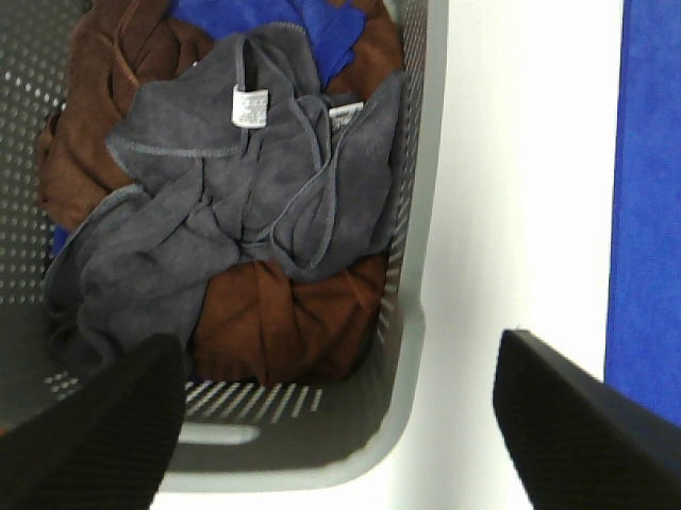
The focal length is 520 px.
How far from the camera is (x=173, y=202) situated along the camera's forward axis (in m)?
0.38

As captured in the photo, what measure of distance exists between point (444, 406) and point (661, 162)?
25.7 cm

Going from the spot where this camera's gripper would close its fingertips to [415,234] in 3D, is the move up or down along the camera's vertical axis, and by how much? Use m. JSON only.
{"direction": "up", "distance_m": 0.031}

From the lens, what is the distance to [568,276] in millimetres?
413

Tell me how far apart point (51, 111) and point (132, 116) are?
62 mm

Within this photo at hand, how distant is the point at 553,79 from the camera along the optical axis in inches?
16.82

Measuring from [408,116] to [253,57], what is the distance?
11.6cm

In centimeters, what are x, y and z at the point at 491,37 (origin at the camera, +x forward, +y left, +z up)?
(43.2, -12.5, 15.9)

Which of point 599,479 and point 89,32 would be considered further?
point 89,32

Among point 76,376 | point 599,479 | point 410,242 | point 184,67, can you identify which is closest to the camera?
point 599,479

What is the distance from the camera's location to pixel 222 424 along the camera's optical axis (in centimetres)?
28.8

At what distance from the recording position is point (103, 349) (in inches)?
13.72

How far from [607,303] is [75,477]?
0.42 metres

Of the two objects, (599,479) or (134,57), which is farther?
(134,57)

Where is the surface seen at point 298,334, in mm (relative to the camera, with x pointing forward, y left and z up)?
(370, 28, -72)

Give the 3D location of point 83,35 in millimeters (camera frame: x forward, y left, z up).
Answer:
(382, 184, 142)

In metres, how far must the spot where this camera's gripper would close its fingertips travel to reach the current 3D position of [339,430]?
0.16

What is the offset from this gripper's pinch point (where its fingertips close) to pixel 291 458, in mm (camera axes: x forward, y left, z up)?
(118, 21, -71)

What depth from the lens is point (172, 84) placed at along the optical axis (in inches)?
14.28

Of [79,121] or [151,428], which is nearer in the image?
[151,428]

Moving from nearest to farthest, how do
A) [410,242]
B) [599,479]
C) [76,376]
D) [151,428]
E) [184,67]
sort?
[599,479]
[151,428]
[410,242]
[76,376]
[184,67]

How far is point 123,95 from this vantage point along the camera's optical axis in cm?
37.3

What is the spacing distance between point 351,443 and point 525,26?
35.8 centimetres

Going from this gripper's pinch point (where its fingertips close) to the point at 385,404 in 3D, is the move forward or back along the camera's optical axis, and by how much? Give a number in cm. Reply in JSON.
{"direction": "forward", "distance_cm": 11.4}

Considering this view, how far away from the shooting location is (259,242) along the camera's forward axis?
0.39 metres

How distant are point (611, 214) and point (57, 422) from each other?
0.42 metres

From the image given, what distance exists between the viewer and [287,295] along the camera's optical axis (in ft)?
1.24
